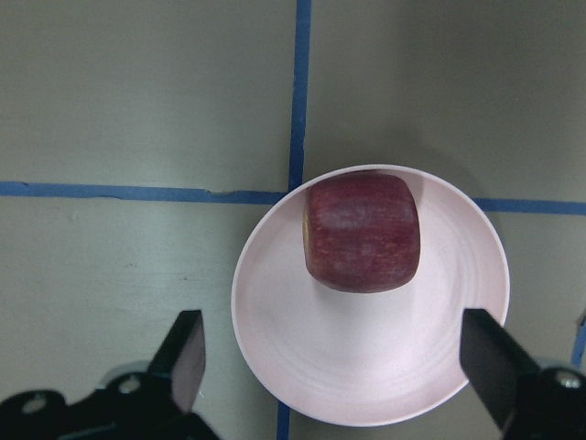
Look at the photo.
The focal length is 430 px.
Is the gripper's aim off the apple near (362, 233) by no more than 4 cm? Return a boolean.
True

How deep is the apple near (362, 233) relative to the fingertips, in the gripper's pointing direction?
Close to 79 mm.

